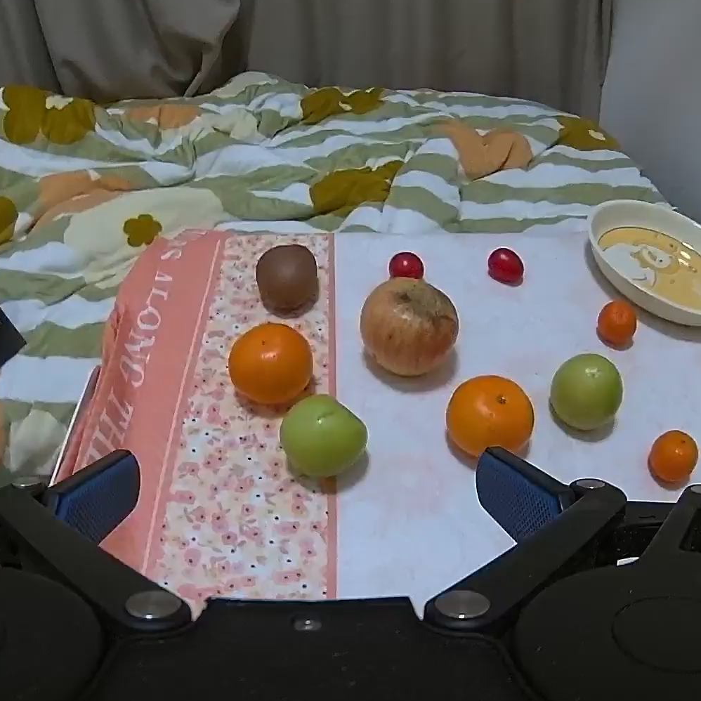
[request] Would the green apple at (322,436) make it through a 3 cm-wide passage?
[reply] no
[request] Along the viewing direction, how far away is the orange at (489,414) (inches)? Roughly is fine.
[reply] ~12 in
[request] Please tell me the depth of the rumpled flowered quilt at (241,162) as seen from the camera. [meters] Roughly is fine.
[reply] ~1.02 m
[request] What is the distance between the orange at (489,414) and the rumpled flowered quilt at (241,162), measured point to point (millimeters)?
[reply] ~845 mm
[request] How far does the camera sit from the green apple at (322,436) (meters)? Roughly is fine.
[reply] ~0.31 m
